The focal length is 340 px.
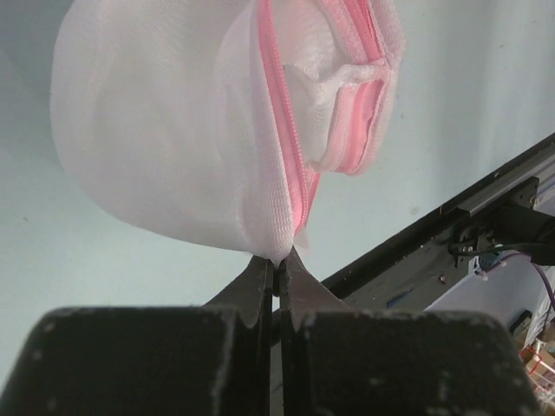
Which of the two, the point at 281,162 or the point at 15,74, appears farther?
the point at 15,74

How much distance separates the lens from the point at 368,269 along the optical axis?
394 mm

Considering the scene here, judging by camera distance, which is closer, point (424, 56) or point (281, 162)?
point (281, 162)

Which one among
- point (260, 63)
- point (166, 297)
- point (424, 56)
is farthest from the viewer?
point (424, 56)

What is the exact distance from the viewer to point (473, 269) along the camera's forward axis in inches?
20.71

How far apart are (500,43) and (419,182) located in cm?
17.5

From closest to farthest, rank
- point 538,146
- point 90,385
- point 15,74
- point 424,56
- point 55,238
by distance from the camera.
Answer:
1. point 90,385
2. point 15,74
3. point 55,238
4. point 424,56
5. point 538,146

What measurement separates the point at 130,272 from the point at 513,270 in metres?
0.670

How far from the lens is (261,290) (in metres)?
0.090

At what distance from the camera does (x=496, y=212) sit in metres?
0.483

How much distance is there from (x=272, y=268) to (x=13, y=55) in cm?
16.7

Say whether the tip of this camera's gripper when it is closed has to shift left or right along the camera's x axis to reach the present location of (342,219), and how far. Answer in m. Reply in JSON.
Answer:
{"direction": "right", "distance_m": 0.063}

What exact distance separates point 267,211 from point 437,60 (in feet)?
0.992

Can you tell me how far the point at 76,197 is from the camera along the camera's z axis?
0.657 feet

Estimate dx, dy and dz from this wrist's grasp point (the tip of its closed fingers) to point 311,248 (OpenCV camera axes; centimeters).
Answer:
(3.2, 1.8, 17.4)

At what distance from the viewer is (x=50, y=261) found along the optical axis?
20.5 centimetres

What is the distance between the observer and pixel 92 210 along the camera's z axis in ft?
0.681

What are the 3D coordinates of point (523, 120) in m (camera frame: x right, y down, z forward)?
(0.329, -0.123, 0.454)

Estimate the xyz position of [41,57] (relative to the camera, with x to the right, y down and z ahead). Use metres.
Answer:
(-0.121, -0.077, 0.169)

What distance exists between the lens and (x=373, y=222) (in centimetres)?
36.0

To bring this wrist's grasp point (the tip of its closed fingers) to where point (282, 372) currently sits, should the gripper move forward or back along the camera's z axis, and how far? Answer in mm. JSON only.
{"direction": "back", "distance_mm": 92}

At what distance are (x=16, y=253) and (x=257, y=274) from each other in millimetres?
171

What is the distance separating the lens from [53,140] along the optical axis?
18.4 centimetres

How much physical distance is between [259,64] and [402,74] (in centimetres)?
24.9

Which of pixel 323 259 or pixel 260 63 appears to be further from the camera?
pixel 323 259

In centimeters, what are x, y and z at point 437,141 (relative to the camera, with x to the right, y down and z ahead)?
(17.2, -7.6, 37.0)

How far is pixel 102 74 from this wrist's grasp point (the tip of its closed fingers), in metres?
0.120
